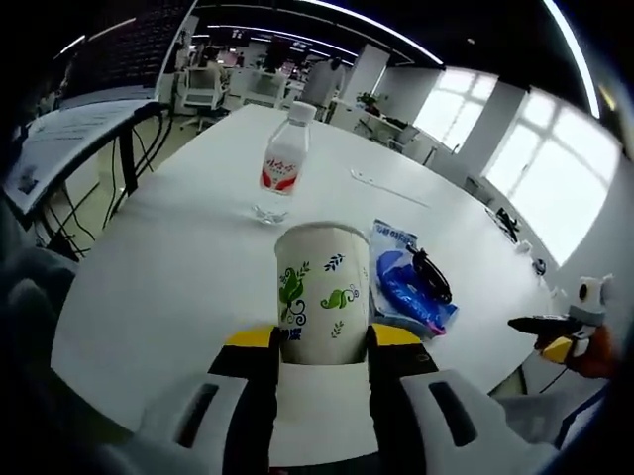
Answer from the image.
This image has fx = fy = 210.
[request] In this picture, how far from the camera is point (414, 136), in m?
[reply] Its depth is about 2.833 m.
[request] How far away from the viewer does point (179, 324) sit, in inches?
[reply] I'd estimate 6.5 in.
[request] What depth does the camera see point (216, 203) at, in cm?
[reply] That's 30.3 cm.
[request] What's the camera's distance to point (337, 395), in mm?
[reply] The camera is 171 mm from point (337, 395).
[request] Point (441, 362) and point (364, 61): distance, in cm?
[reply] They're about 628.4 cm apart.
